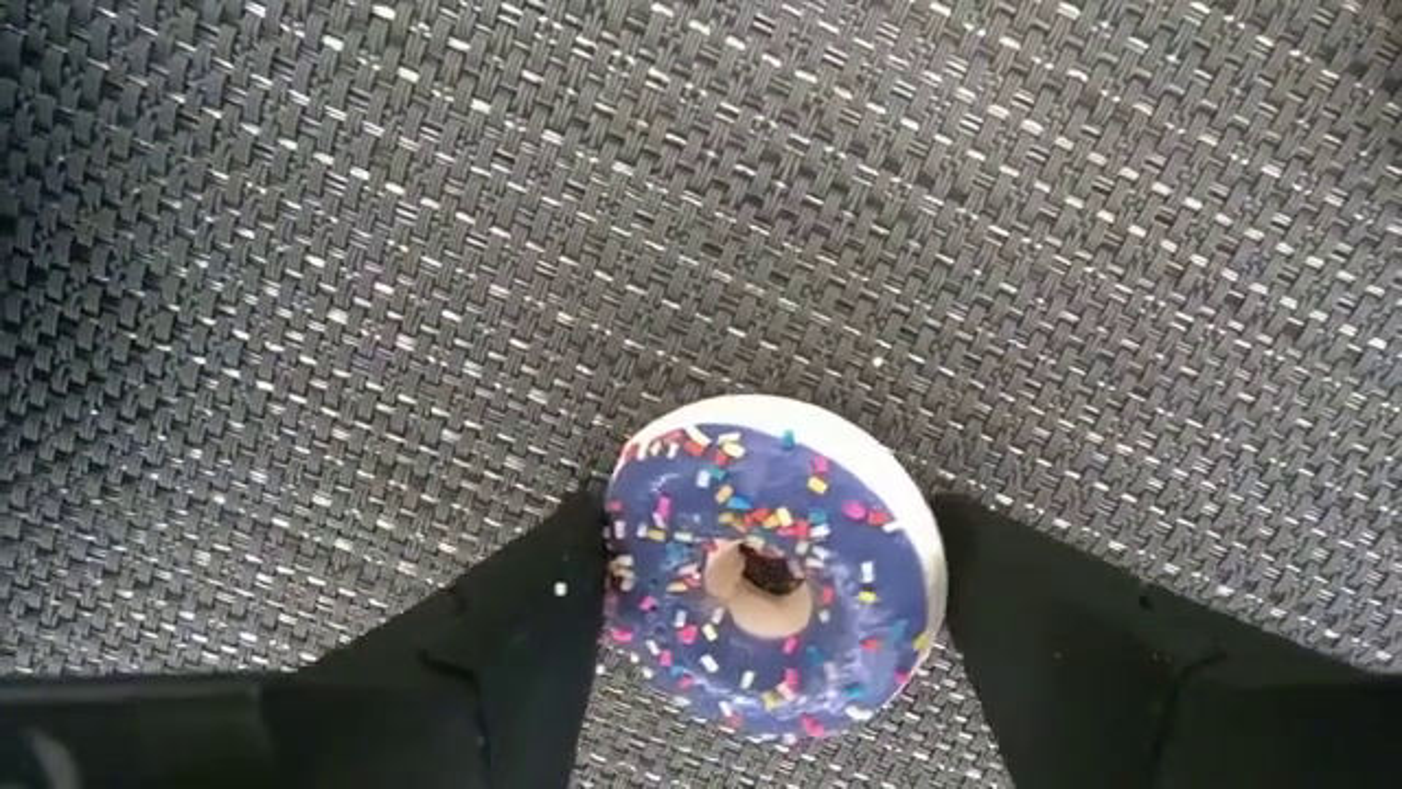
**Hey, how wide's the small donut? Report lengths in mm. Leave out the unit.**
43

